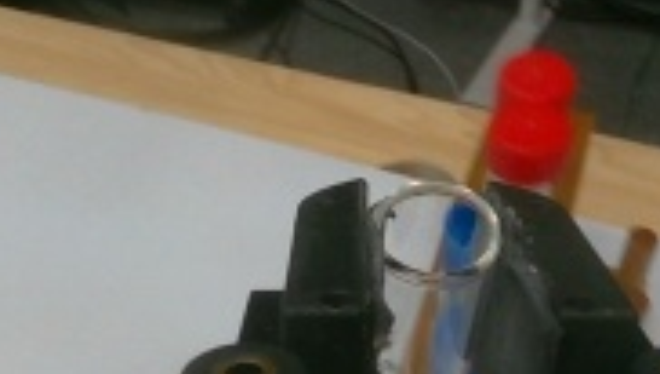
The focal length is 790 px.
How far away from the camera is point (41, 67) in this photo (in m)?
0.518

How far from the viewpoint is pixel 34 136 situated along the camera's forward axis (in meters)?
0.424

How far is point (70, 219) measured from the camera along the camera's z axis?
37.1 centimetres

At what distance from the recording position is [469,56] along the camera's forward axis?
1.693 meters

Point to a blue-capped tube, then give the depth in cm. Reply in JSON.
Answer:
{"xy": [462, 230], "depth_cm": 10.0}

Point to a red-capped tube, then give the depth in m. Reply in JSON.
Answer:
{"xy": [531, 118], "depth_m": 0.195}

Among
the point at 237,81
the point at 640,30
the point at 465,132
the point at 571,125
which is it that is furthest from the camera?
the point at 640,30

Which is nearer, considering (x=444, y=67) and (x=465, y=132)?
(x=465, y=132)

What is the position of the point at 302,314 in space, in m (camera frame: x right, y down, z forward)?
(-0.003, 0.012, 0.076)

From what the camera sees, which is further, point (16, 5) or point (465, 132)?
point (16, 5)

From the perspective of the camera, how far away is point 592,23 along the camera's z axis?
1781mm

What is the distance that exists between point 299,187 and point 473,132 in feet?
0.391

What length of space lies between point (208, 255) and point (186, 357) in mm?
56

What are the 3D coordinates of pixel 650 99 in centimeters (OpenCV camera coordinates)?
(63.4, -17.1, 154.6)

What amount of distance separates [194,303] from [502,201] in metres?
0.249

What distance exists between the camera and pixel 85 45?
539 mm

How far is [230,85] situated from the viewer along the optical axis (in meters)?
0.494

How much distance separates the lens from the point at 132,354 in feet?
1.011

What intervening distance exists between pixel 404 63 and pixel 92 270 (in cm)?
139.1
